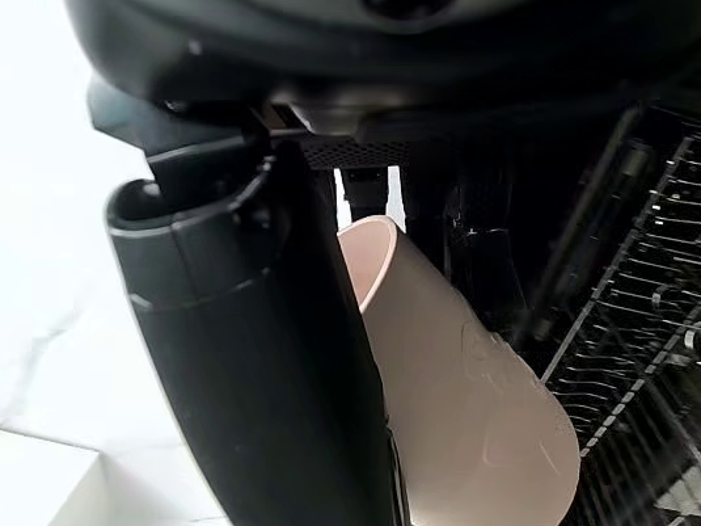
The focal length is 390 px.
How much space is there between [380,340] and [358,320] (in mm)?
24

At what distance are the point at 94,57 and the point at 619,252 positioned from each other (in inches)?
15.87

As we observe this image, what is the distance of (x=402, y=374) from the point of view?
0.336ft

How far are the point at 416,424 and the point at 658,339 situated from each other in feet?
1.339

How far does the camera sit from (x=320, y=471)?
7.3 centimetres

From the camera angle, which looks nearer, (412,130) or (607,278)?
(412,130)

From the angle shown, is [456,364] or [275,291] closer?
[275,291]

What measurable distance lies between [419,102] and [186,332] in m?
0.048

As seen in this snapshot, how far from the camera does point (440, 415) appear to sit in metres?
0.108

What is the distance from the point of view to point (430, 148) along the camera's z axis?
0.382 ft

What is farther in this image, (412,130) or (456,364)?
(456,364)

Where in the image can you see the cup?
[472,419]

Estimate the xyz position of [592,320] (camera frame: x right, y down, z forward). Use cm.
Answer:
(24.4, 5.8, 39.0)

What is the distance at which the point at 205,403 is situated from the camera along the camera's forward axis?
2.60 inches

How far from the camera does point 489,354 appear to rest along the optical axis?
0.116 m

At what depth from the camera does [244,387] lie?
6.5 centimetres

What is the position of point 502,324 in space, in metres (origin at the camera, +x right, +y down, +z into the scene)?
(0.049, 0.020, 0.127)

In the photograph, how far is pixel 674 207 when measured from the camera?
0.315 meters
